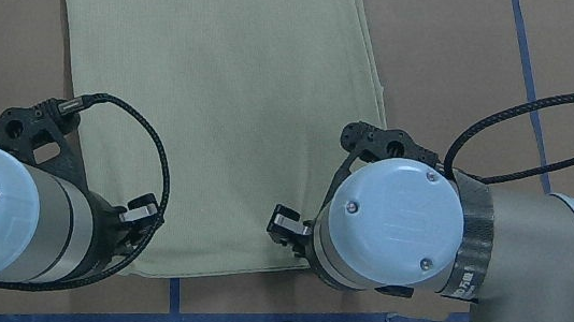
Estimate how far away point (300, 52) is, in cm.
85.3
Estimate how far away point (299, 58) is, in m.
0.85
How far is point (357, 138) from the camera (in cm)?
64.2
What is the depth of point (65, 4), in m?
0.87
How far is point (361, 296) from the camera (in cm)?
76.6
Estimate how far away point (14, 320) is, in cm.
75.8
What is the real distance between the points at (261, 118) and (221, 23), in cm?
12.0
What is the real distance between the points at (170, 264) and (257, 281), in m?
0.09
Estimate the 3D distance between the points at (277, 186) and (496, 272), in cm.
33.8
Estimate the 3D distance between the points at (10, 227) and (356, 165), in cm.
48.8
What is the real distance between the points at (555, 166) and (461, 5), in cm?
20.8
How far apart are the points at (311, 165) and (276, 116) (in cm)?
6.5
